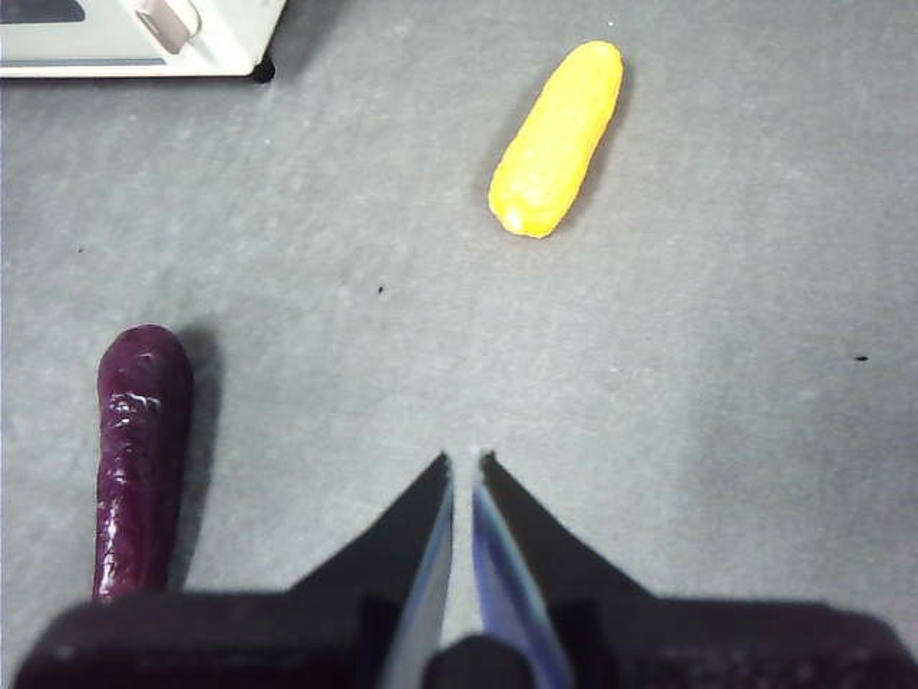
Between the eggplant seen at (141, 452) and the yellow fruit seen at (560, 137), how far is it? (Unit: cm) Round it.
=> 26cm.
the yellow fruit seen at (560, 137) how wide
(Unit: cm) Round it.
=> 4cm.
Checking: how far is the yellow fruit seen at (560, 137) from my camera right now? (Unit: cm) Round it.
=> 34cm.
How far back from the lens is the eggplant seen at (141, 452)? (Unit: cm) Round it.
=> 31cm.
